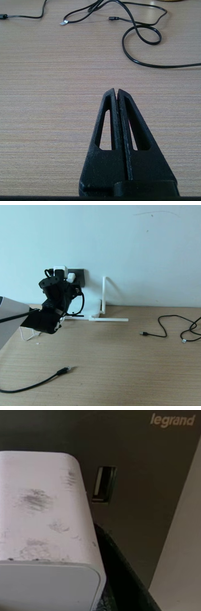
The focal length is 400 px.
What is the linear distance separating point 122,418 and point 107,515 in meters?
0.033

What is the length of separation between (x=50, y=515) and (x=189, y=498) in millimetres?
70

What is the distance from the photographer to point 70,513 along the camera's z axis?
0.342 feet

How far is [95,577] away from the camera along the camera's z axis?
0.309ft

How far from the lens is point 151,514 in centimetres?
14.6

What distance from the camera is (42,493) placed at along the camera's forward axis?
0.108m

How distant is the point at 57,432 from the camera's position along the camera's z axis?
0.404 feet

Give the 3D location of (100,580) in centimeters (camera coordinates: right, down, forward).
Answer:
(0.0, 1.7, 9.5)

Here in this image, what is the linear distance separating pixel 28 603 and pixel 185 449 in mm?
72

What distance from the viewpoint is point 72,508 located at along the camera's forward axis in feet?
0.346

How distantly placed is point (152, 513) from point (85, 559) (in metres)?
0.058

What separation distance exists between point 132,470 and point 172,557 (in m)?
0.049

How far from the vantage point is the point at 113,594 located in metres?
0.105

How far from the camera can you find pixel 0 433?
119 millimetres

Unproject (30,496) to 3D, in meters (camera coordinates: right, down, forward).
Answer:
(-0.019, -0.004, 0.105)

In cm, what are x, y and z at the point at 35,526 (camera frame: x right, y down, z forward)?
(-1.6, 0.4, 9.7)

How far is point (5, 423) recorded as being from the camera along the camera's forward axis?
0.387 ft
